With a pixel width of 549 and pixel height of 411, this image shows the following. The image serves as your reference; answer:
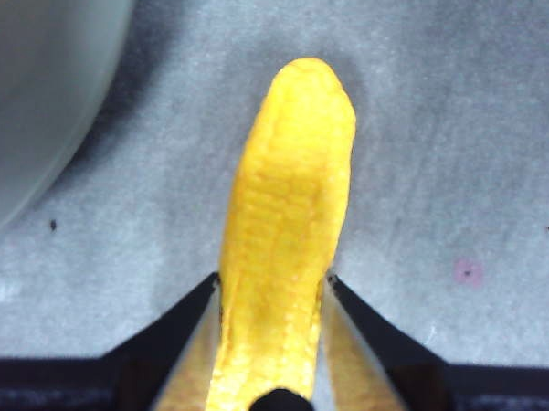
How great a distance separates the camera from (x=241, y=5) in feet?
0.499

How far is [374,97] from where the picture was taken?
0.152 meters

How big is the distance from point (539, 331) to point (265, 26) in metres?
0.154

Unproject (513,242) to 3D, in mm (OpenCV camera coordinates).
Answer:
(89, 14, 154)

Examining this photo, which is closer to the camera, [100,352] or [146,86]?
[100,352]

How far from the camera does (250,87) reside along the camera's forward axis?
0.506 ft

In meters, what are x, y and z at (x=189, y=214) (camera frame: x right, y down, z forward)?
(-0.033, 0.003, 0.159)

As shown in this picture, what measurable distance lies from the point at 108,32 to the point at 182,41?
0.041 m

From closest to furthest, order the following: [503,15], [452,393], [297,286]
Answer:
[452,393]
[297,286]
[503,15]

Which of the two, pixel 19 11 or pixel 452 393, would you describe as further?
pixel 19 11

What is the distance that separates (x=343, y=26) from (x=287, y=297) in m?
0.099

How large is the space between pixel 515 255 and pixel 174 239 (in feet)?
0.423

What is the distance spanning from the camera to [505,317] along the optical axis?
0.156m

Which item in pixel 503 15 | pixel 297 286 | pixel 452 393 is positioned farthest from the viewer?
pixel 503 15

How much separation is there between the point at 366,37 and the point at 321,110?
43 mm

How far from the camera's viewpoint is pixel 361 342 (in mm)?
92

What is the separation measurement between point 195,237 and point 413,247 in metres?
0.083

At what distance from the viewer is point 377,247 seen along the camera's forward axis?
15.7 cm

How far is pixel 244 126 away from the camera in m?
0.156

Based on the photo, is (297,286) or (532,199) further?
(532,199)

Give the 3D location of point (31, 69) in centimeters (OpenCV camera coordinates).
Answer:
(-8.3, -4.7, 14.2)

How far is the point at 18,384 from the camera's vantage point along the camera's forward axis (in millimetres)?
71

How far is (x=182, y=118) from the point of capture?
0.513 ft
